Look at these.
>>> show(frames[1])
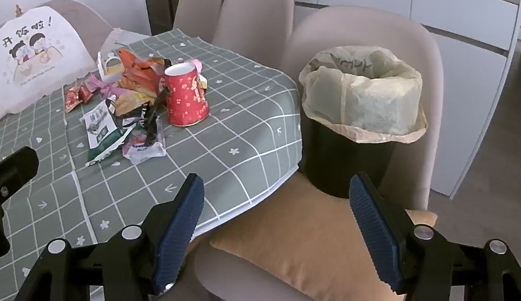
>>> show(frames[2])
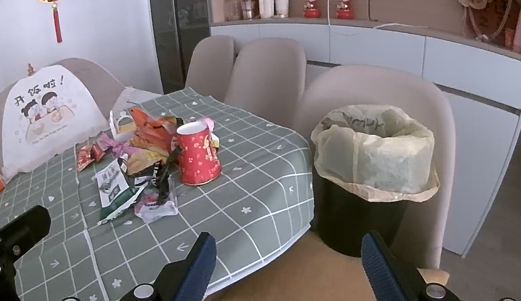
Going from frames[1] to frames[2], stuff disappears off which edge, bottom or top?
bottom
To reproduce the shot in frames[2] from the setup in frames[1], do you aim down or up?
up
